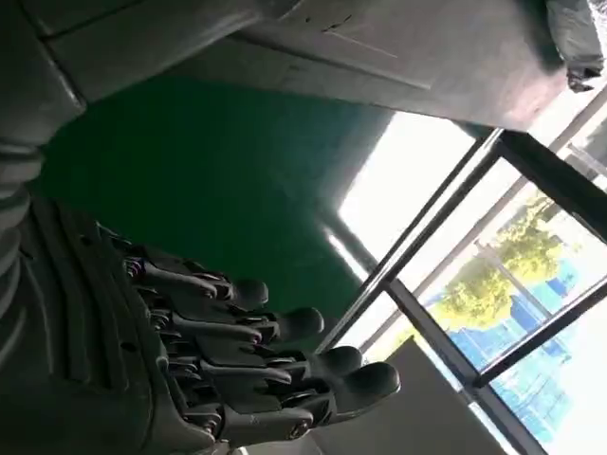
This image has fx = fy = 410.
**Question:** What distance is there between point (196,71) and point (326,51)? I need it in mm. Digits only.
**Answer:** 76

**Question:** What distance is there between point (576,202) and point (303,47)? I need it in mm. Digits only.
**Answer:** 2818

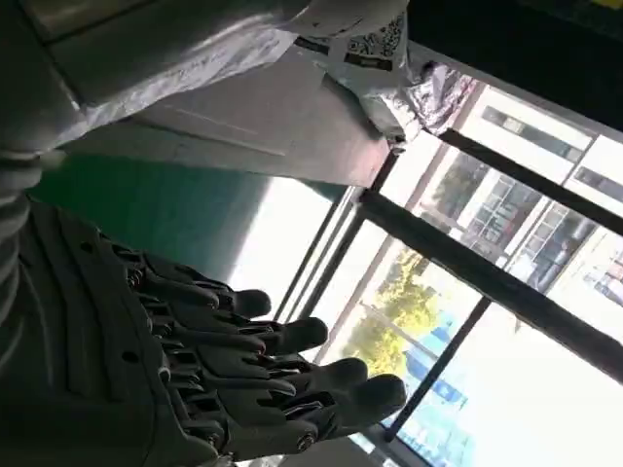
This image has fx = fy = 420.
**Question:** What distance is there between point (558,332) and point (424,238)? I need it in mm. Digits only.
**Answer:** 1012

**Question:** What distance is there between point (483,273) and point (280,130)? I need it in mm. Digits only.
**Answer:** 2685

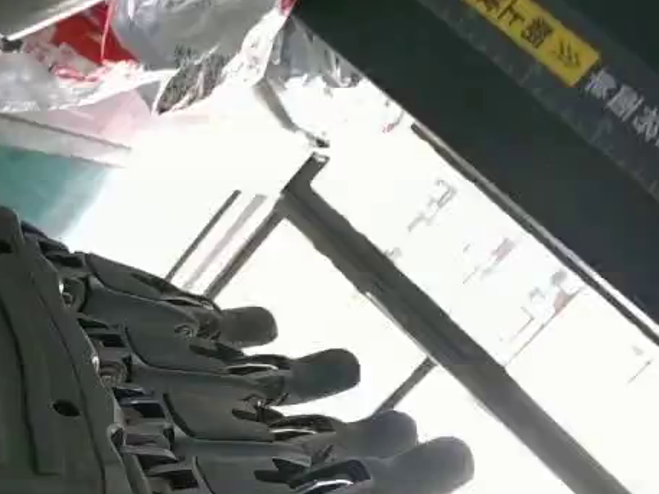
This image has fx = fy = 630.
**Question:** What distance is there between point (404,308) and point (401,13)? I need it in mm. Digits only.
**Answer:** 2729

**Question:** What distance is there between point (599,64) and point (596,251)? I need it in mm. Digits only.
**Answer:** 100

